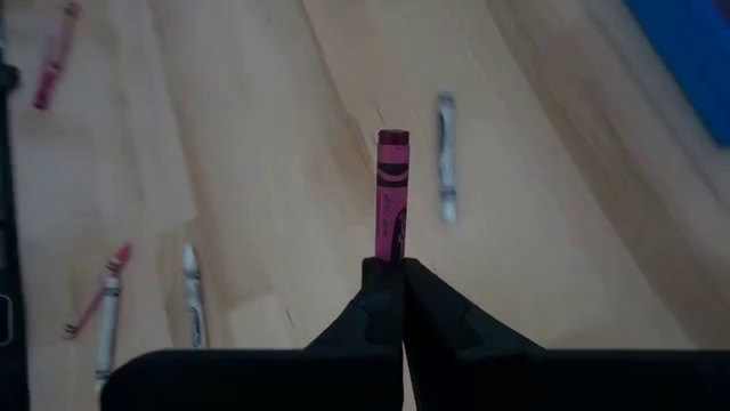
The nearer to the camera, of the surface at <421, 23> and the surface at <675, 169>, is the surface at <675, 169>.
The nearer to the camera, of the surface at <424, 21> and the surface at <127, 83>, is the surface at <424, 21>.
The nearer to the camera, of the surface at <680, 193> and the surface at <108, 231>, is the surface at <680, 193>.
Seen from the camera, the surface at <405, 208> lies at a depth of 4 inches.
